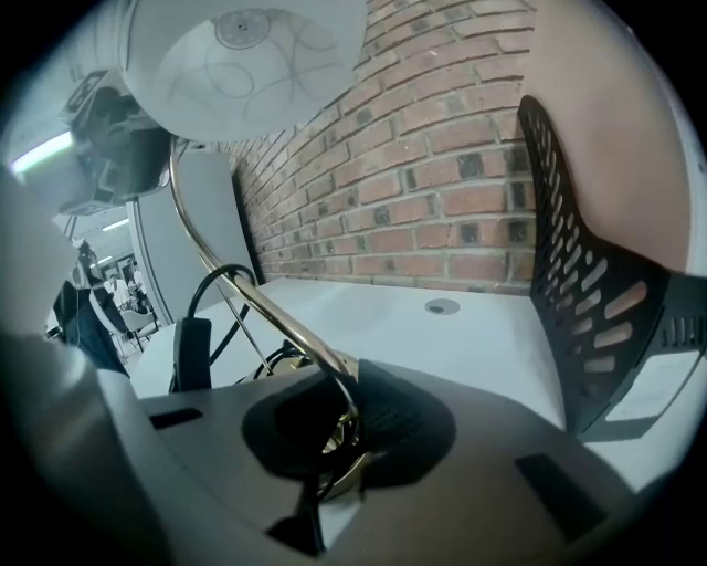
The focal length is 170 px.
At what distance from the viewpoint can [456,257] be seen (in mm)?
284

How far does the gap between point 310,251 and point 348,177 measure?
11.03 inches

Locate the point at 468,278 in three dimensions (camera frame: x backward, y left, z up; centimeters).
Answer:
(-28.0, -21.9, 0.7)

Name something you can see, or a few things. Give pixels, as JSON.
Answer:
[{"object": "shade", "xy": [243, 54]}, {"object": "lamp", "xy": [289, 317]}]

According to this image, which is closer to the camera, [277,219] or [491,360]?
[491,360]

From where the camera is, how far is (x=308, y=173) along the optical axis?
43.9 cm

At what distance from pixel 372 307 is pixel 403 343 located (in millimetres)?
118

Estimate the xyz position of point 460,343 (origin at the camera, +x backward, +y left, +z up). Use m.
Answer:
(-0.176, -0.129, -0.075)

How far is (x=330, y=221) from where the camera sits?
0.454 metres

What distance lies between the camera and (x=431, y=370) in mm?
154

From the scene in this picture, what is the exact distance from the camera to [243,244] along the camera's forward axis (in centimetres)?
78.2

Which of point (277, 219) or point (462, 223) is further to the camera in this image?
point (277, 219)

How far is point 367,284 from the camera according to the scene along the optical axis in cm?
44.1

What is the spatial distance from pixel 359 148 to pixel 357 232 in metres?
0.200

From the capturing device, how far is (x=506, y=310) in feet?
0.660

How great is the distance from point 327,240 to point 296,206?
182 millimetres

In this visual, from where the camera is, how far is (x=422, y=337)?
20.6 cm

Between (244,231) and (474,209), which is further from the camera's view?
(244,231)
